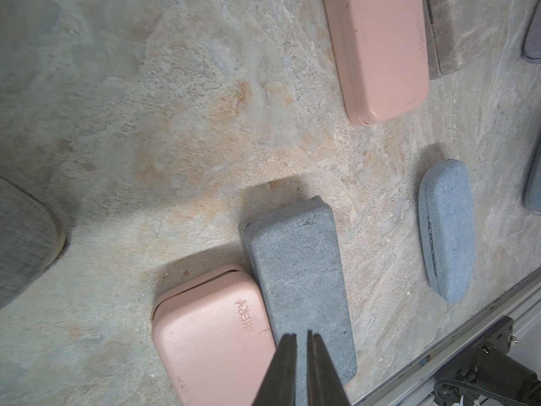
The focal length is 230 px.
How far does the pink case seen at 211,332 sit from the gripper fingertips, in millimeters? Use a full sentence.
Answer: The straight-line distance between the gripper tips and the pink case seen at 211,332 is 79 millimeters.
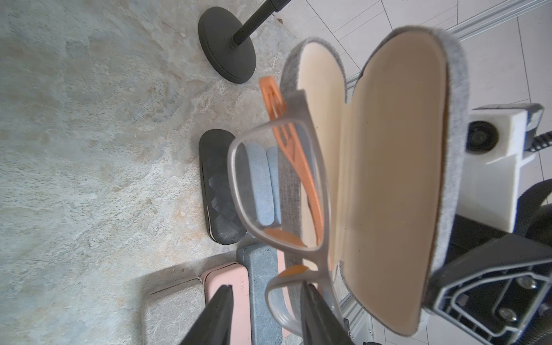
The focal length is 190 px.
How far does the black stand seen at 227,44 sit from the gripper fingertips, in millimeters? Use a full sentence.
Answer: The straight-line distance between the gripper tips and the black stand seen at 227,44 is 358 millimeters.
